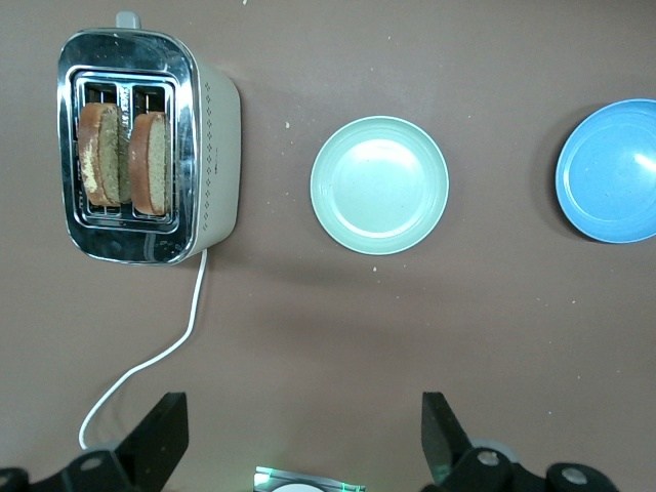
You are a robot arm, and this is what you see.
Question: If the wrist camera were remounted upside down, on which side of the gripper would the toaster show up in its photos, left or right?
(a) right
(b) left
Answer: (a) right

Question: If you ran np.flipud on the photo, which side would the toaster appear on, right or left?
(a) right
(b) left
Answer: (b) left

